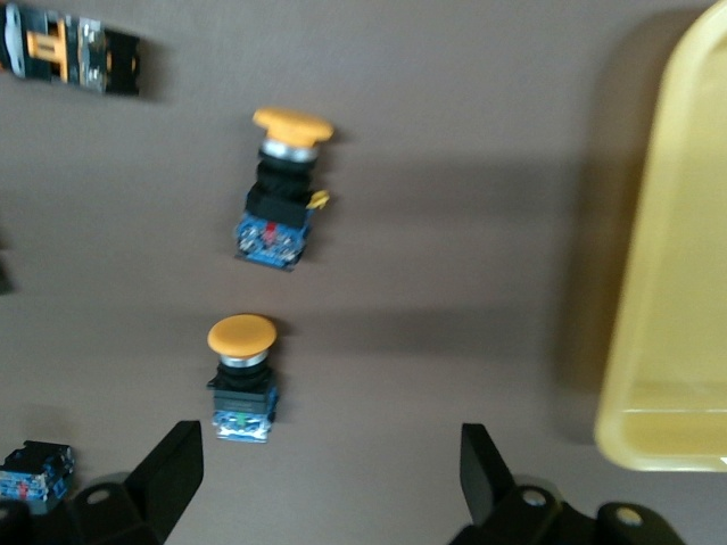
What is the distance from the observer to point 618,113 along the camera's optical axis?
224 millimetres

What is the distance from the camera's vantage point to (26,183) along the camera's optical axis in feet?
0.829

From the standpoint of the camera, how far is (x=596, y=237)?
248 millimetres

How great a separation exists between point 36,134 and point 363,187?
0.183 metres

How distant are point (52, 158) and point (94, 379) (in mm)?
148

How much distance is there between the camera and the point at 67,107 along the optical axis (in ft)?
0.776

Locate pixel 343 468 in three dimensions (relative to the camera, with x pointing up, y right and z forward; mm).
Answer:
(-143, -15, 320)

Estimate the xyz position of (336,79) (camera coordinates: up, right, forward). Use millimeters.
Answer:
(100, -14, 227)

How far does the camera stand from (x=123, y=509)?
0.333 ft

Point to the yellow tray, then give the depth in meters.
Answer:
(682, 285), 0.256 meters

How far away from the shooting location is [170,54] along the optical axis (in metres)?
0.225

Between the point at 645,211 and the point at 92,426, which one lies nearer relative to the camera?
the point at 645,211

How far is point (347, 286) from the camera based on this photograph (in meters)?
0.268

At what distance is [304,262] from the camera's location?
0.264 m

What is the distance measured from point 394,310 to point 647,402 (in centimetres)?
18.1

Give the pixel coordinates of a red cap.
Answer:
(1,66)

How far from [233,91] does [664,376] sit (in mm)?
312

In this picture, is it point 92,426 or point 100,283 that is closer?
point 100,283

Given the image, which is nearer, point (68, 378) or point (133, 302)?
point (133, 302)
